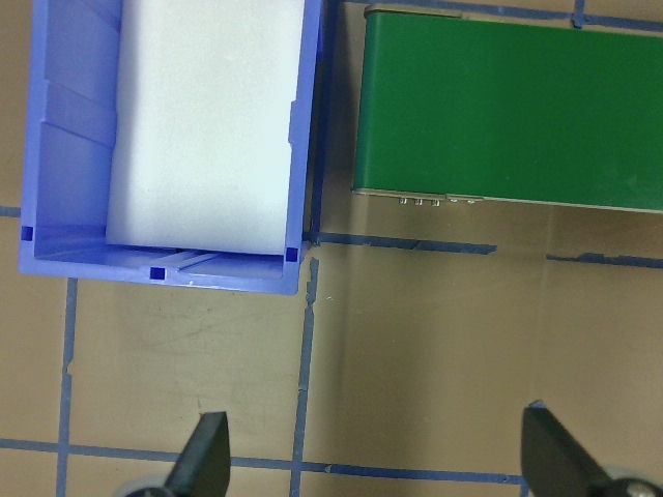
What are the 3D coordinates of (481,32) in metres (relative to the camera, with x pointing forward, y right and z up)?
(0.401, 0.122, 0.181)

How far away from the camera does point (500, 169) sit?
0.407 meters

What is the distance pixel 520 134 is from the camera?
40.6 centimetres

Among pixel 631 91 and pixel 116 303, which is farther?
pixel 116 303

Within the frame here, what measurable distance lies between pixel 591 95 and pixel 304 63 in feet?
0.811

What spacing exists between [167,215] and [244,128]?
0.108m

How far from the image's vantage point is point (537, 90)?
0.404 meters

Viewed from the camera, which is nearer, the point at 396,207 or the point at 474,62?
the point at 474,62

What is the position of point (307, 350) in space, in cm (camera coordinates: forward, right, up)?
(48.8, -2.9, -10.4)

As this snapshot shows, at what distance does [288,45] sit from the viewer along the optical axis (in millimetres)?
440

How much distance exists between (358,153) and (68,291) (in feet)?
1.061

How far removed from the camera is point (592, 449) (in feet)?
1.621

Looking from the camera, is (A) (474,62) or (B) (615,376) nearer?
(A) (474,62)

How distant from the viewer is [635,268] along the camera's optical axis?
1.586 feet

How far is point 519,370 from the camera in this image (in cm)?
48.9

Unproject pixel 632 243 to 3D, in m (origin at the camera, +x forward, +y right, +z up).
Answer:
(0.482, 0.299, 0.005)

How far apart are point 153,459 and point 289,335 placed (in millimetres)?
191

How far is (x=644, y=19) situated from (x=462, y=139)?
0.247 m

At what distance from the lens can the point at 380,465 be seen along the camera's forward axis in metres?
0.494

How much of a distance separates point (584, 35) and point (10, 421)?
2.155ft

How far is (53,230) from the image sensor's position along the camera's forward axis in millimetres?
365
